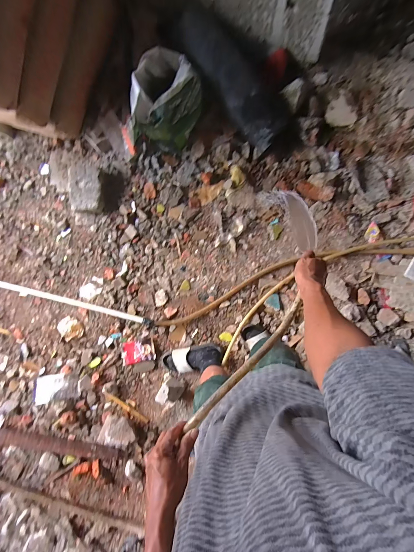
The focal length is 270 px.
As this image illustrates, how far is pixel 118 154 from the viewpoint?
1256mm

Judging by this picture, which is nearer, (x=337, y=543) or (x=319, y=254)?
(x=337, y=543)

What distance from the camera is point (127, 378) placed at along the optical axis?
1.291 metres

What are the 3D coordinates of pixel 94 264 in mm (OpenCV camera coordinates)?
(-546, -57, 1308)

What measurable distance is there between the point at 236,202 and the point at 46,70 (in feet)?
2.872

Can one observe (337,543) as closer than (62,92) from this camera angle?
Yes

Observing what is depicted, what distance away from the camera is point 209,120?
1215mm

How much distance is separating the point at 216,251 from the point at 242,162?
42.9 centimetres

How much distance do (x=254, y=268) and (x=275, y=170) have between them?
1.518 feet

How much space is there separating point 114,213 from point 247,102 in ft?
2.494

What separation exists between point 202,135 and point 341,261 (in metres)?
0.850

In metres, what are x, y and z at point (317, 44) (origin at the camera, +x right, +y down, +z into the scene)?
(0.443, -0.926, 1.077)

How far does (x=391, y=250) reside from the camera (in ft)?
3.835

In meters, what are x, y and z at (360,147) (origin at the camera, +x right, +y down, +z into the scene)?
(0.676, -0.566, 1.189)

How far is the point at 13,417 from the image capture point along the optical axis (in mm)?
1326

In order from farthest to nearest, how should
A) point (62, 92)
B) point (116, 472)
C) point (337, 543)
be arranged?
point (116, 472) → point (62, 92) → point (337, 543)

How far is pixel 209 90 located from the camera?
3.798 ft

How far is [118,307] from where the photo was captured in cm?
129.1

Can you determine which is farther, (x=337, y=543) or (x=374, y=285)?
(x=374, y=285)

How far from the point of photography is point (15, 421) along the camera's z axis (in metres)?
1.322

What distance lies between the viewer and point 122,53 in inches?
46.15

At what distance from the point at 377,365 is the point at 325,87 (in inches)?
53.51

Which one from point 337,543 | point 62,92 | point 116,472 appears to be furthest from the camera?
point 116,472
